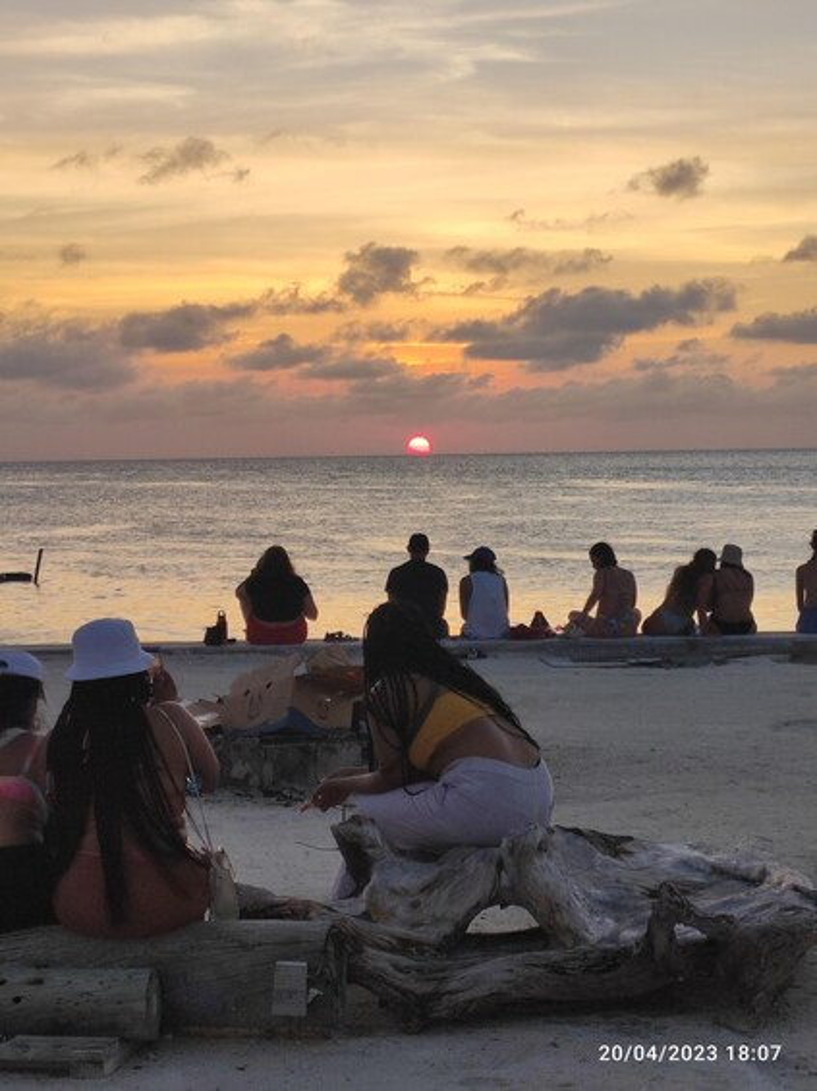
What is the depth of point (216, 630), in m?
15.383
